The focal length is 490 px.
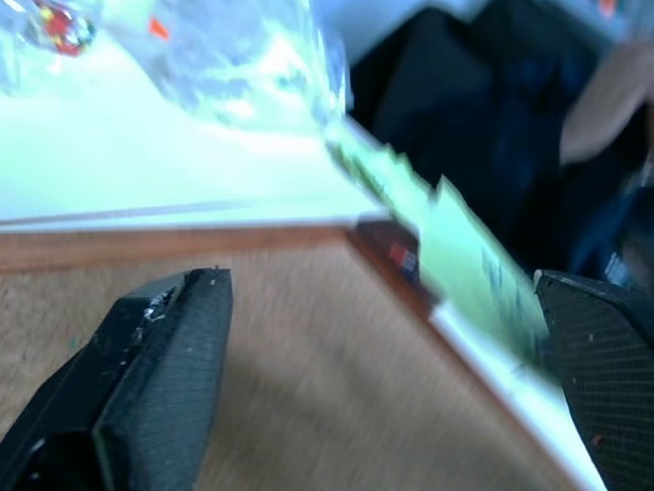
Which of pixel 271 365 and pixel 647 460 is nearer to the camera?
pixel 647 460

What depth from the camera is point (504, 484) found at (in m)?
0.240

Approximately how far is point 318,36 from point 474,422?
0.353 meters

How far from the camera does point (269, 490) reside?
0.163 m

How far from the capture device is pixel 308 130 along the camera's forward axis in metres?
0.486

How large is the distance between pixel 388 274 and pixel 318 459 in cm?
17.4

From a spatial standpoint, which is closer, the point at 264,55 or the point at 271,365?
the point at 271,365

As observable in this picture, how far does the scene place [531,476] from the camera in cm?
25.9

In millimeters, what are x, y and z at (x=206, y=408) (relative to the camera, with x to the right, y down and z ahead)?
(-21, 29, 85)

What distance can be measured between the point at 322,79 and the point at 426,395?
0.332m

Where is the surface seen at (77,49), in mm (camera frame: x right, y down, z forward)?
(-173, -136, 332)

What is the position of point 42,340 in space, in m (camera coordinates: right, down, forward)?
(-0.094, 0.032, 0.158)

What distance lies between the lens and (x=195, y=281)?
8.4 centimetres

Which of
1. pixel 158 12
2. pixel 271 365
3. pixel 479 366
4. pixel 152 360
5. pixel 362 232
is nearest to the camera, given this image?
pixel 152 360

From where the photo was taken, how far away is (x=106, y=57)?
1.252 feet

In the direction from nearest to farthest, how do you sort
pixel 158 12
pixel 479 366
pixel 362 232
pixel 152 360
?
pixel 152 360 → pixel 479 366 → pixel 362 232 → pixel 158 12

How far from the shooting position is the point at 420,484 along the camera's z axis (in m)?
0.207

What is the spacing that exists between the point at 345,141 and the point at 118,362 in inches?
19.57

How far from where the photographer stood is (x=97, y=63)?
1.198 feet

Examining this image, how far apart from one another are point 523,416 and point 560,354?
0.242 metres

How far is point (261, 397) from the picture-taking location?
194 mm

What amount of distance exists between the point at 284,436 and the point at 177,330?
0.131 meters

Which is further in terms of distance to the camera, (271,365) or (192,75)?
(192,75)
